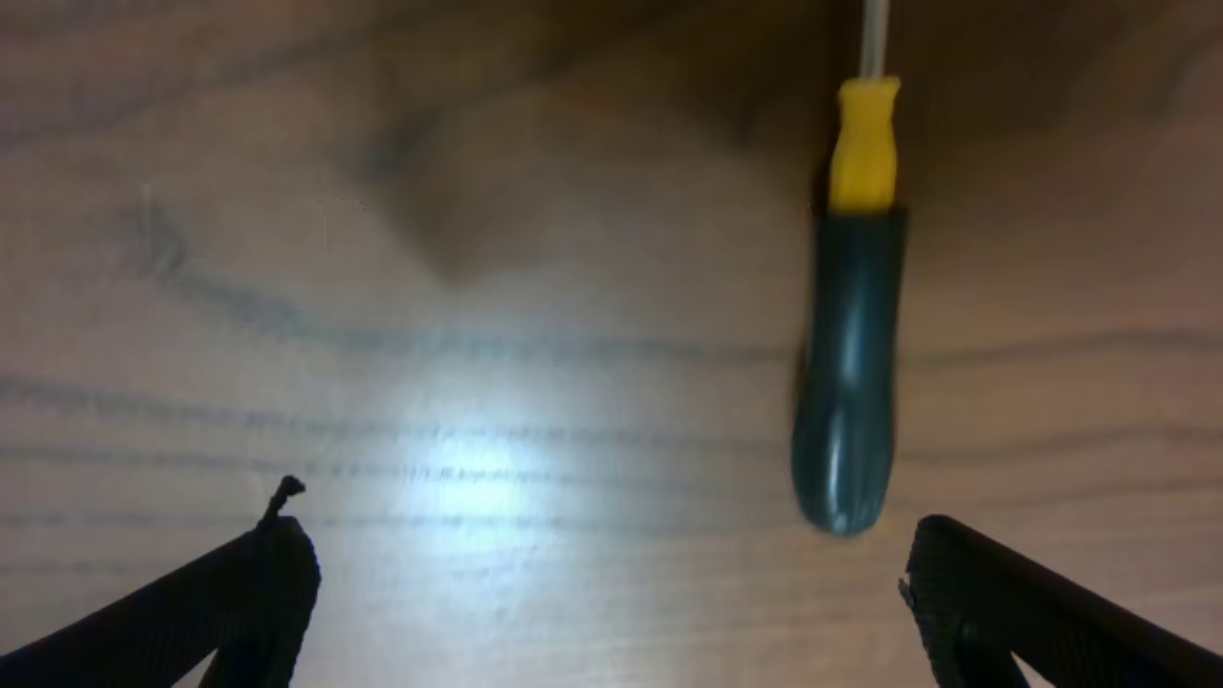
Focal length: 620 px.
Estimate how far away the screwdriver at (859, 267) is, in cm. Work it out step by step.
True size ~ 1.7 cm
Edge pixels: (815, 265), (900, 269)
Size in pixels = sqrt((900 - 815)**2 + (269 - 265)**2) = 85 px
Distance from the camera = focal length * true size / size in pixels = 620 * 1.7 / 85 = 12.4 cm
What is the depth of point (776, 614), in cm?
17.2
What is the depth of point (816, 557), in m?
0.165
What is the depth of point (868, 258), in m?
0.121
